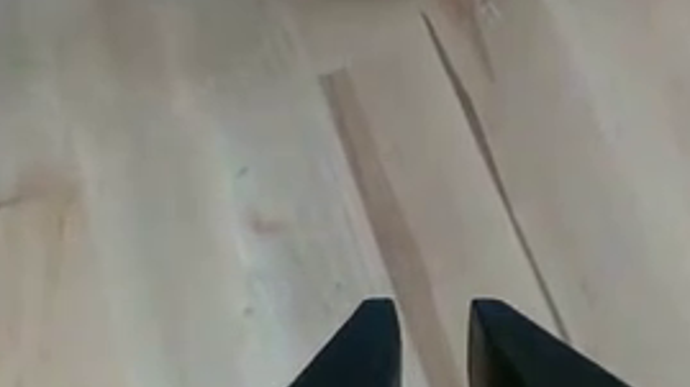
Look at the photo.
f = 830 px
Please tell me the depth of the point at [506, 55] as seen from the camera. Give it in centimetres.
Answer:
29.5 centimetres
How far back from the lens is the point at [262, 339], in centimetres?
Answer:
26.0 centimetres
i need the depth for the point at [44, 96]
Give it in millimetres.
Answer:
299 millimetres
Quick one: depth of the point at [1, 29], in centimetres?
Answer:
31.1 centimetres
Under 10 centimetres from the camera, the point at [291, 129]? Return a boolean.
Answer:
false
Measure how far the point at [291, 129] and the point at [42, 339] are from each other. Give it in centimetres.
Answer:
10.5 centimetres
